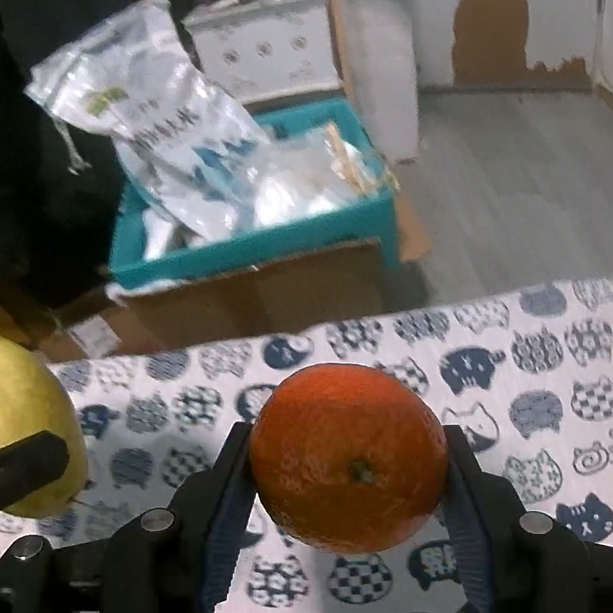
Would the large orange make it through a 10 cm-wide passage? Reply YES or NO. YES
Can you see whether the large orange or the teal box is farther from the camera? the teal box
